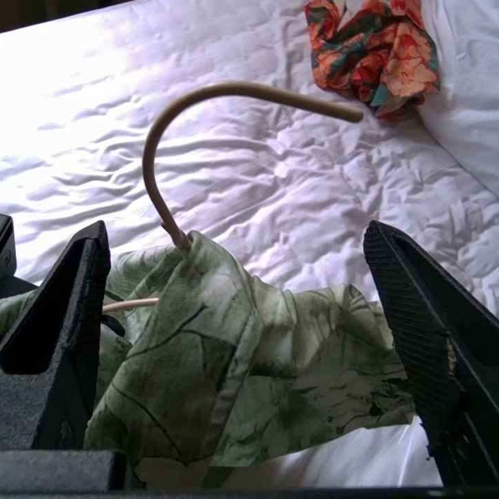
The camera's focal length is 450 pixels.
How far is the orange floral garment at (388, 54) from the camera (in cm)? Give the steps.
Physical span ≈ 23.7 cm
Edges: (312, 64), (435, 48)
Apparent span = √((435 − 312)² + (64 − 48)²) = 124 px
Depth = focal length × physical span ÷ apparent span = 450 × 23.7 ÷ 124 = 86.0 cm
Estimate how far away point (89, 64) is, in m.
0.845
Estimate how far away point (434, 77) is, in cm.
82.1
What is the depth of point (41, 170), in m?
0.721
